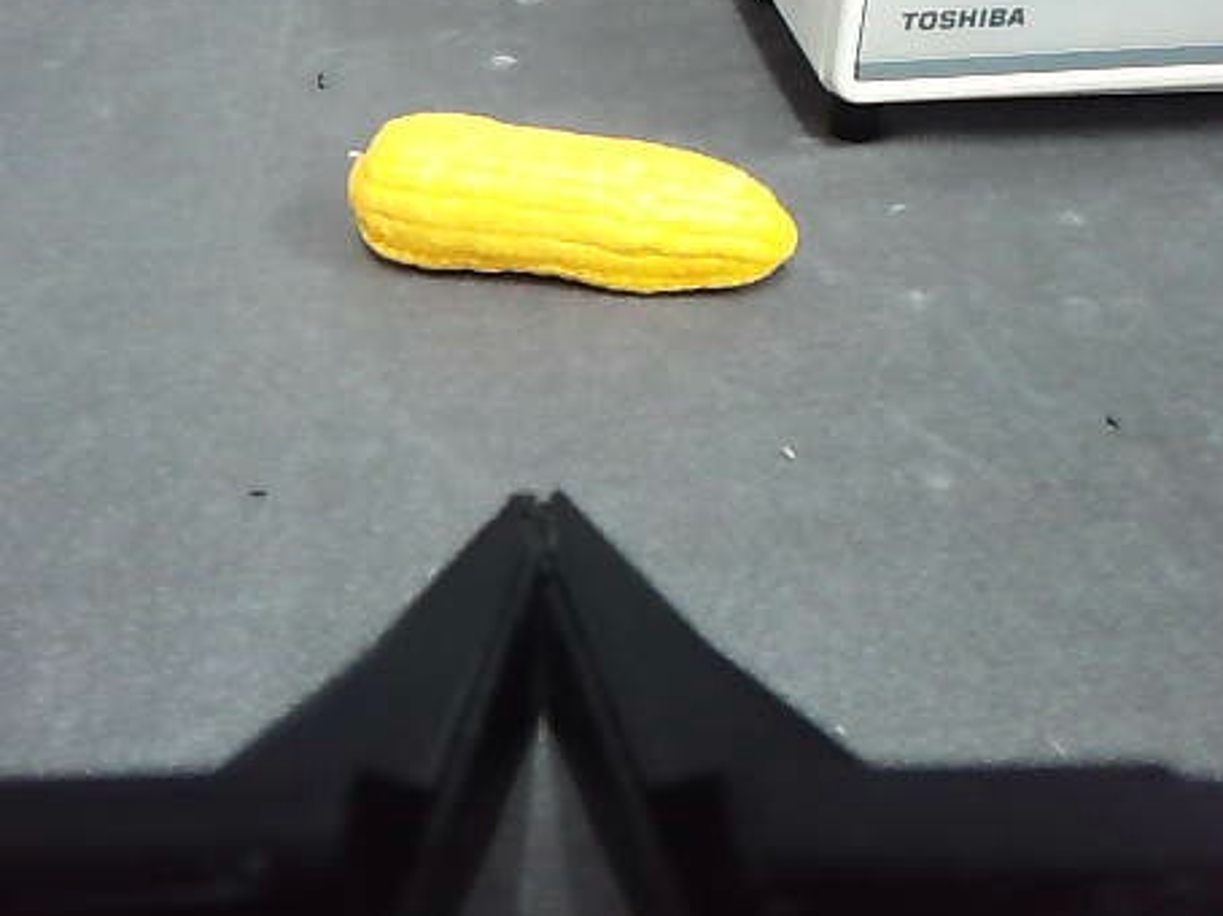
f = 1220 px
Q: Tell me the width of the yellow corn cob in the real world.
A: 42 mm
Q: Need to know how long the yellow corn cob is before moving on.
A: 133 mm
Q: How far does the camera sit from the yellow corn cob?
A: 357 mm
